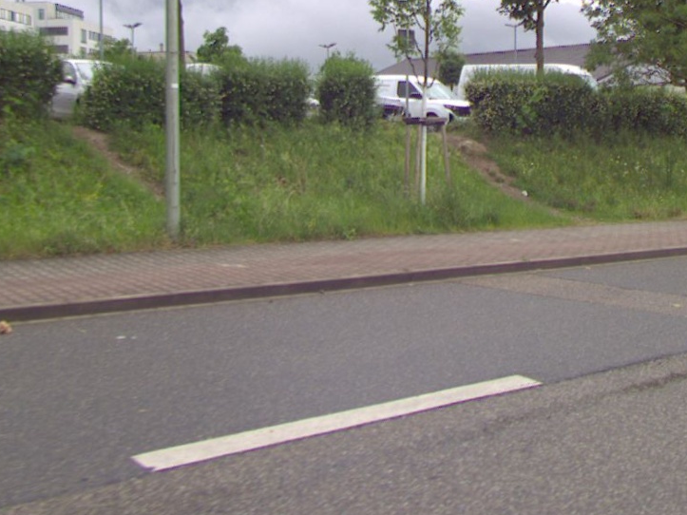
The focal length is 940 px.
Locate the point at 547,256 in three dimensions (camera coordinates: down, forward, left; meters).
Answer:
(-0.01, 12.33, -2.68)

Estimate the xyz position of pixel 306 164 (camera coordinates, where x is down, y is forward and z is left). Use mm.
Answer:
(-1648, 17351, 668)

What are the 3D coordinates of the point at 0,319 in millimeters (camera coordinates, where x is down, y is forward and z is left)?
(489, 8196, 2886)

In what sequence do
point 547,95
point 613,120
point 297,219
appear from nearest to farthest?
point 297,219
point 547,95
point 613,120

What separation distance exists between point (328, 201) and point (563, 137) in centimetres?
1106

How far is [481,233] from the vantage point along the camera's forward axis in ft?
48.9

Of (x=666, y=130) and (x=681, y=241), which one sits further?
(x=666, y=130)

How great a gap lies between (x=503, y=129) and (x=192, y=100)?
8.27 metres

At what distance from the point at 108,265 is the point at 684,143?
20.4 m

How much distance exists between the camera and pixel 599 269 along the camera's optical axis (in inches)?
474

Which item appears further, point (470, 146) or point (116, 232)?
point (470, 146)

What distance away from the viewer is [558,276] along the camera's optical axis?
1129 centimetres

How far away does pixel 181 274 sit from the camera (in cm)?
1023

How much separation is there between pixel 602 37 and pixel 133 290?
15072 millimetres

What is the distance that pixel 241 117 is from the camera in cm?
1788

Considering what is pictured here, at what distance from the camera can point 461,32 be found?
1603 centimetres

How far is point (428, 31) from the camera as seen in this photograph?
52.7ft

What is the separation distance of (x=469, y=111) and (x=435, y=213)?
731 centimetres

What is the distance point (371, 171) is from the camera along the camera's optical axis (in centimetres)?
1801

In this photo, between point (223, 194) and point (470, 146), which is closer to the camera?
point (223, 194)

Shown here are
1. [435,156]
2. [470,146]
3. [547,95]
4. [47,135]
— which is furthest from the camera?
[547,95]

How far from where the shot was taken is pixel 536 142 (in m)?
22.3

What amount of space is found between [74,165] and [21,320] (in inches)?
265
